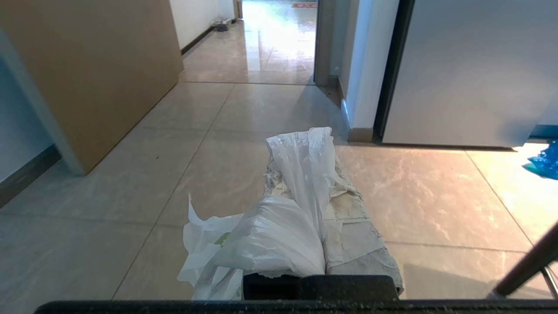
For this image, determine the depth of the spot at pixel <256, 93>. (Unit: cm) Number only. 182.1
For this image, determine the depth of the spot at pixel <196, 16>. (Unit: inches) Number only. 109.9
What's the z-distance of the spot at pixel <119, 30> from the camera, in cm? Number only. 134.3
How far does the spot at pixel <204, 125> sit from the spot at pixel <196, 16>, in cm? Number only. 182.7
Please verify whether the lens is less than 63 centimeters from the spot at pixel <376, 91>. no
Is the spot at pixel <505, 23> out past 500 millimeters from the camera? yes
